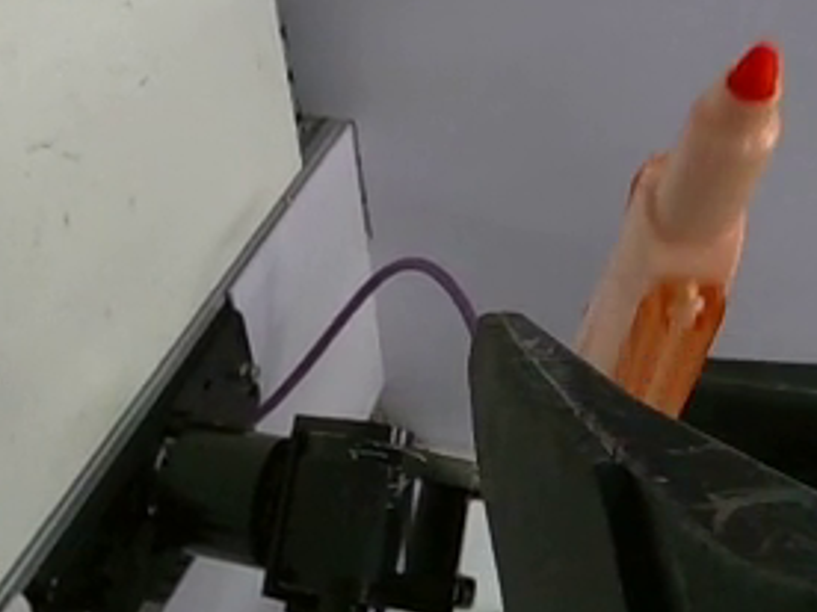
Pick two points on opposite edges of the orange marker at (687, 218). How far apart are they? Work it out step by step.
Real span ≈ 1.5 cm
Edges: (631, 198), (742, 238)
Span in pixels = √((742 − 631)² + (238 − 198)²) = 118 px
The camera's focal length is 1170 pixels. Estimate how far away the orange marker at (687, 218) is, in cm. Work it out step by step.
Depth = focal length × real span / span in pixels = 1170 × 1.5 / 118 = 14.9 cm
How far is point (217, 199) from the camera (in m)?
0.607
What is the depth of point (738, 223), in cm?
14.7
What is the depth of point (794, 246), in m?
0.685
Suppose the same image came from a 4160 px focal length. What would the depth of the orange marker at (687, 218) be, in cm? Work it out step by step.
Depth = focal length × real span / span in pixels = 4160 × 1.5 / 118 = 52.9 cm
